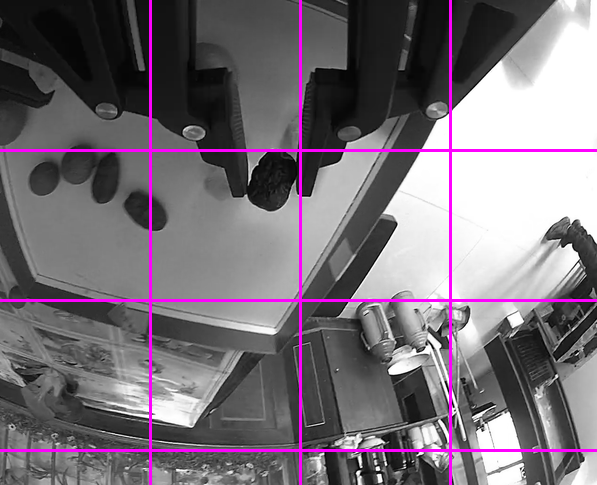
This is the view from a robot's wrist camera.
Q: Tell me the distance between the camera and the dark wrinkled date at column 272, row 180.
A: ~0.115 m
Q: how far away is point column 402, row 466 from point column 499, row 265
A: ~1.414 m
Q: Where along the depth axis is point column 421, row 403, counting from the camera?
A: ~1.617 m
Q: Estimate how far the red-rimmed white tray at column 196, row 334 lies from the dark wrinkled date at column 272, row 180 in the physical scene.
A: ~0.181 m
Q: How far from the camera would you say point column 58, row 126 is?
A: ~0.116 m
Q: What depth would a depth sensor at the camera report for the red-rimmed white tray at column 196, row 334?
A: ~0.237 m
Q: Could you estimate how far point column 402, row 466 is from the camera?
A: ~1.101 m
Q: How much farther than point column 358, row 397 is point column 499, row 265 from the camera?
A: ~0.329 m
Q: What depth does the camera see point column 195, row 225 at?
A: ~0.181 m
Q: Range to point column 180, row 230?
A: ~0.181 m
